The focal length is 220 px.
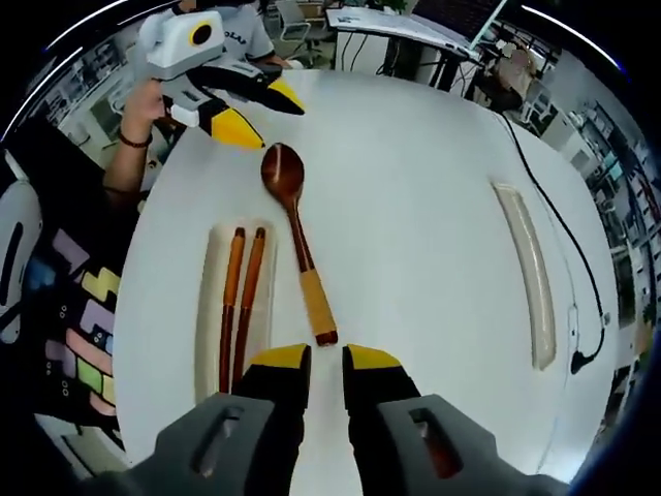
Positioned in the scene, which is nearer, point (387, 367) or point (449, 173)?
point (387, 367)

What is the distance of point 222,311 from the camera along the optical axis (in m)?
0.145

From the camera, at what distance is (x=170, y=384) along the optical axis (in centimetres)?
11.7

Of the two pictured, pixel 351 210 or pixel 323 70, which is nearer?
pixel 351 210

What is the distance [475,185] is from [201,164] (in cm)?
32.1

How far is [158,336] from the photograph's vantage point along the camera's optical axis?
0.432ft

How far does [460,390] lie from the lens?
0.419 ft

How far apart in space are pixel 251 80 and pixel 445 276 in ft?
0.864

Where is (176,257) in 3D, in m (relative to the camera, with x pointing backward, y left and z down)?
(-0.160, 0.135, 0.009)

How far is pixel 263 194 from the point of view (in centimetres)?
18.8

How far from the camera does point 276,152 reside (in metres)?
0.186

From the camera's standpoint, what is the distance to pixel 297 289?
157 mm

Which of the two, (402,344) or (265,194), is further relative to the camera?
(265,194)

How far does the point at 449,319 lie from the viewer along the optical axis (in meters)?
0.152

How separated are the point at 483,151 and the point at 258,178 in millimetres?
319

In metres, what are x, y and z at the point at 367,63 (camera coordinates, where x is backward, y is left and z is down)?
(-1.225, -0.308, -1.435)

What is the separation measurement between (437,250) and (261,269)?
14.8 cm
